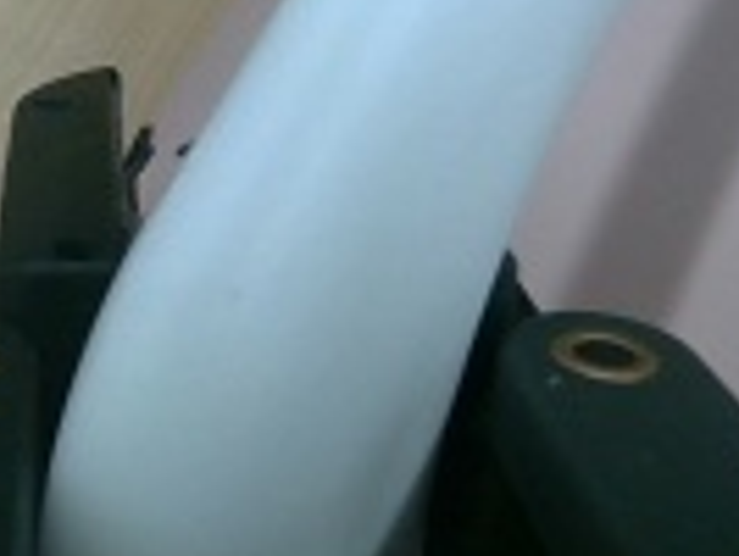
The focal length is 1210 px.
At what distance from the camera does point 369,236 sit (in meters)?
0.080

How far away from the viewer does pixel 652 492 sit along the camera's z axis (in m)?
0.071

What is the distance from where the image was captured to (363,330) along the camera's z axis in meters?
0.080

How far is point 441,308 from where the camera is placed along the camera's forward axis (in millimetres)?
84

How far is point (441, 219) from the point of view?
8.3cm

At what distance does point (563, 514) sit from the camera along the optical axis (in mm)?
73

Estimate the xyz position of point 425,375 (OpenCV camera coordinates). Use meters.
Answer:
(0.003, 0.006, 0.084)

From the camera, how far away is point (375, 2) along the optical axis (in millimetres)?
83

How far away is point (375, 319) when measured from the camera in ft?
0.265

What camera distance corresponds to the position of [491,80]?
0.084 metres

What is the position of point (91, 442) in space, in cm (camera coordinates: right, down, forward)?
(-1.8, 1.1, 7.7)
